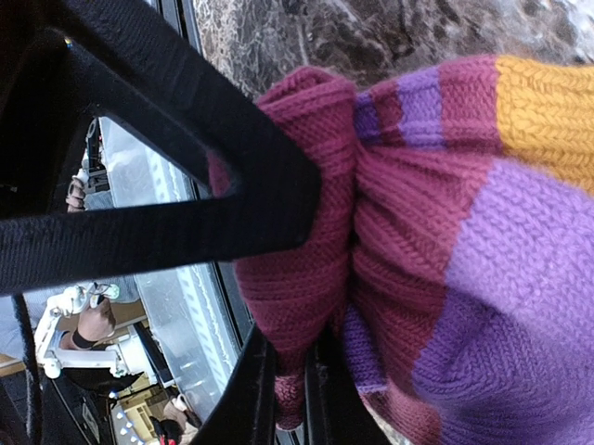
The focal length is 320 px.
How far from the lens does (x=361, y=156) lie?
0.200ft

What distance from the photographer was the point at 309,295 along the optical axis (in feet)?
0.214

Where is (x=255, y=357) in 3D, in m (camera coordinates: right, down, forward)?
(-0.007, 0.027, 0.061)

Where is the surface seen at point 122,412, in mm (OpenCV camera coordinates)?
(-1748, 2003, 2651)

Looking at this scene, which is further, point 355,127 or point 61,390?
point 61,390

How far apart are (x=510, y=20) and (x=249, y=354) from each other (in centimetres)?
8.0

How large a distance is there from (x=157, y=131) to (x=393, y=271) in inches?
2.58

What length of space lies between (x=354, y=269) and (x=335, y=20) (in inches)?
2.34

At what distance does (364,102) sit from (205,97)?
0.106ft

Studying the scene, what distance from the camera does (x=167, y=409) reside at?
20.90 inches

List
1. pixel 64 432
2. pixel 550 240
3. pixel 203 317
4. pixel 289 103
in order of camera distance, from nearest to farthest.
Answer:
pixel 550 240 < pixel 289 103 < pixel 203 317 < pixel 64 432

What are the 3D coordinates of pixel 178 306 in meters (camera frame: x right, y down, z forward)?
(-0.099, 0.076, 0.271)

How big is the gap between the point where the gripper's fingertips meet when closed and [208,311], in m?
0.126

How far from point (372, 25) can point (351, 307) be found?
0.066 m

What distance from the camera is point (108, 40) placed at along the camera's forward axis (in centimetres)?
3.5

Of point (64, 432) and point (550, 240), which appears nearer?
point (550, 240)

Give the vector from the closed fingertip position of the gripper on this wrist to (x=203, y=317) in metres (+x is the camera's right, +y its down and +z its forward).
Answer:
(-0.059, 0.035, 0.127)

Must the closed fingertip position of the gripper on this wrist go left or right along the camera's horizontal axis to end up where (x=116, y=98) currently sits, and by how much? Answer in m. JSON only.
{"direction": "left", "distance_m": 0.046}

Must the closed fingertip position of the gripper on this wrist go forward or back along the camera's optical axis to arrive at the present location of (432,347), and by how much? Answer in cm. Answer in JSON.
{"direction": "back", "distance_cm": 2.8}

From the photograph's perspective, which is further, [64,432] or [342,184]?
[64,432]

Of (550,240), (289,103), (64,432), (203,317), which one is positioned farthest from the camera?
(64,432)

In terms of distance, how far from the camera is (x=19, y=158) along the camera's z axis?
0.211ft

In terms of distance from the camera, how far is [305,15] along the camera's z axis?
2.85 inches

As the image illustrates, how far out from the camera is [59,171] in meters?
0.072

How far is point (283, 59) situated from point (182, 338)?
0.303 m

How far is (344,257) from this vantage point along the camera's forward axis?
0.067 m

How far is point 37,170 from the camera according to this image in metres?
0.068
